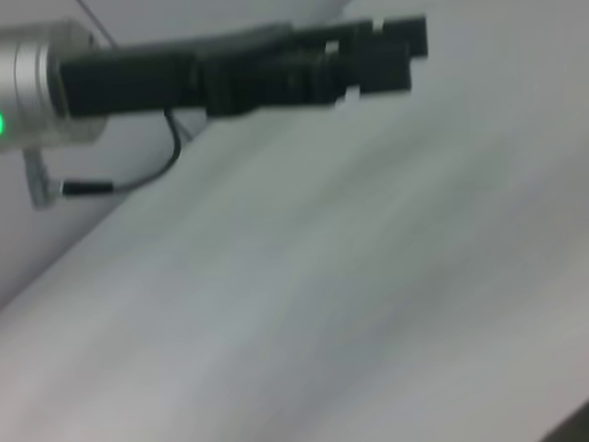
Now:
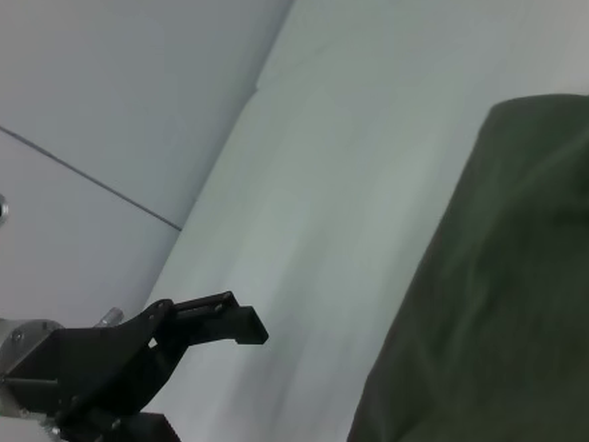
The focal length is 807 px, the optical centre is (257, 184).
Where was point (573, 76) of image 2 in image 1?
out of view
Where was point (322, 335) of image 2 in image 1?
[315, 397]
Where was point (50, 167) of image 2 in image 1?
[68, 2]
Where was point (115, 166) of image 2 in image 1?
[144, 32]
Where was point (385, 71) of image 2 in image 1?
[528, 67]
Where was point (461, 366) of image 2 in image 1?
out of view
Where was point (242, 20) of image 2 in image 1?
out of view
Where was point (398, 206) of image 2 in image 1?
[494, 272]
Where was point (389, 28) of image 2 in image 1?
[551, 12]
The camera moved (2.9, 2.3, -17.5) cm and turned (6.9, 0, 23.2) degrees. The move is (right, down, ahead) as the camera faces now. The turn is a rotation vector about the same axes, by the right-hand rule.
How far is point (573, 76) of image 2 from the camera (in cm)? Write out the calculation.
Match in image 1: out of view, so can't triangulate
Estimated depth ≈ 44.6 cm
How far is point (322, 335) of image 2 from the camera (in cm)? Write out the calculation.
Match in image 1: (315, 397)
Lens distortion: small
Without the rotation = (315, 397) rotated by (-6.9, 0, -23.2) degrees = (419, 460)
Disparity in y = 460 - 335 = 125 px
Pixels from centre = 460 - 184 = 276 px
Depth = (focal length * move down - pixels from centre * move ahead) / disparity = (807 * 2.3 - 276 * (-17.5)) / 125 = (1856.1 - (-4830)) / 125 = 6686.1 / 125 = 53.5 cm
